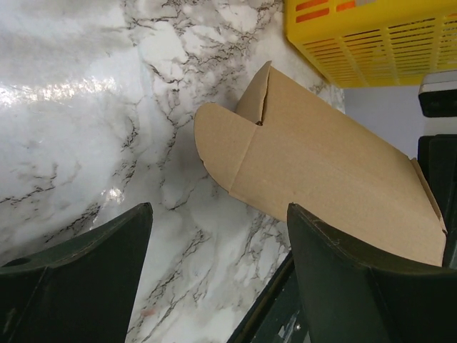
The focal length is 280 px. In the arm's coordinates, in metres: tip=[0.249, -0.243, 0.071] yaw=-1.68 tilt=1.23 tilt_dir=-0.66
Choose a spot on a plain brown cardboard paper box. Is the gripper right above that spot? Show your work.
Plain brown cardboard paper box: at (288, 148)
Where the gripper would land: (146, 206)
Offset right in the image ~ 0.052 m
Offset up in the image ~ 0.038 m
Image right, in the arm's axes = (cos(yaw), sin(yaw)) = (cos(-1.68), sin(-1.68)) = (-0.109, -0.994)
Image up, in the arm's axes = (-sin(yaw), cos(yaw)) = (0.994, -0.109)
Move = offset right * image right + offset up * image up = 0.052 * (-0.109, -0.994) + 0.038 * (0.994, -0.109) = (0.032, -0.056) m
New position = tip + move = (0.249, -0.243) + (0.032, -0.056) = (0.281, -0.299) m
Length of the move = sqrt(0.032**2 + (-0.056)**2) = 0.064 m
Lined up (within 0.02 m)? 0.064 >= 0.02, so no
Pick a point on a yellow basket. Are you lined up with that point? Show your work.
Yellow basket: at (364, 43)
Where the gripper would land: (146, 206)
Offset right in the image ~ 0.249 m
Offset up in the image ~ 0.194 m
Image right, in the arm's axes = (cos(yaw), sin(yaw)) = (cos(-1.68), sin(-1.68)) = (-0.109, -0.994)
Image up, in the arm's axes = (-sin(yaw), cos(yaw)) = (0.994, -0.109)
Move = offset right * image right + offset up * image up = 0.249 * (-0.109, -0.994) + 0.194 * (0.994, -0.109) = (0.166, -0.269) m
New position = tip + move = (0.249, -0.243) + (0.166, -0.269) = (0.415, -0.512) m
Length of the move = sqrt(0.166**2 + (-0.269)**2) = 0.316 m
Lined up (within 0.02 m)? 0.316 >= 0.02, so no
